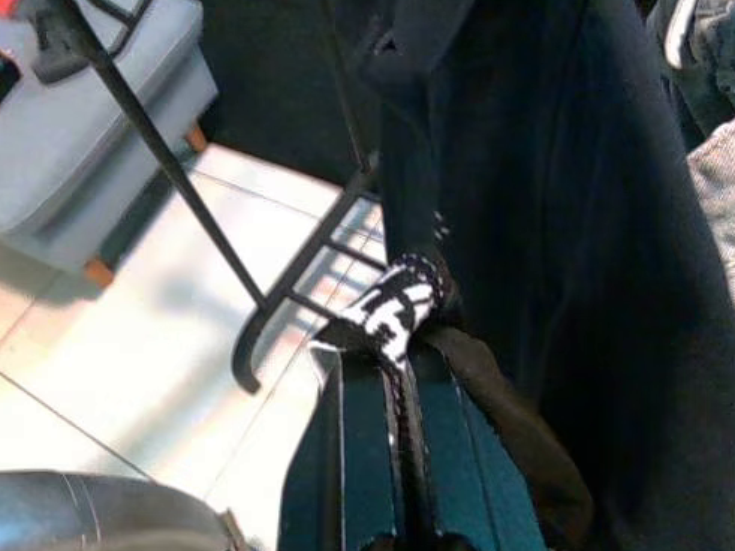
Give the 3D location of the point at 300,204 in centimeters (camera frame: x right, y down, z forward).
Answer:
(-12.4, -12.8, 107.8)

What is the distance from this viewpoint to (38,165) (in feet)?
2.55

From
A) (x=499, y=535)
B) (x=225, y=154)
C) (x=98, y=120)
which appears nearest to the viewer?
(x=499, y=535)

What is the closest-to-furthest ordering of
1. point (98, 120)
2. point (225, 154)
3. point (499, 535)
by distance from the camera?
point (499, 535)
point (98, 120)
point (225, 154)

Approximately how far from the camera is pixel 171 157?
0.59 meters

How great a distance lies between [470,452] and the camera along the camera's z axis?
0.254 ft

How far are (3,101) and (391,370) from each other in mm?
936

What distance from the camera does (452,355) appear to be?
0.356 ft

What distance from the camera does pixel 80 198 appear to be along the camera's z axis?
84.0cm

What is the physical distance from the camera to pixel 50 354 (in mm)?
973

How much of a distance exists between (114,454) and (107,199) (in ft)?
1.26

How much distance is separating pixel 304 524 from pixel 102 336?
1009 mm

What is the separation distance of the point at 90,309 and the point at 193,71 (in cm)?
44.0

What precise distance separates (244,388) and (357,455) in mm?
829

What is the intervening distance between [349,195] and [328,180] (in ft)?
0.72

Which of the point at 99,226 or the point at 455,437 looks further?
the point at 99,226

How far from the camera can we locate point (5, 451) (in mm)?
903

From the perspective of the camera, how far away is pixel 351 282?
3.109 feet

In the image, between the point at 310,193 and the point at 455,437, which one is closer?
the point at 455,437

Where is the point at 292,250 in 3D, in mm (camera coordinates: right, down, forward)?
(-129, -42, 1014)

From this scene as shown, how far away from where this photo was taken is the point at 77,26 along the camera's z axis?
18.52 inches

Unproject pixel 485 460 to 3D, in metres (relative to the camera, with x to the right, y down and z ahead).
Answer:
(0.015, 0.024, 0.077)
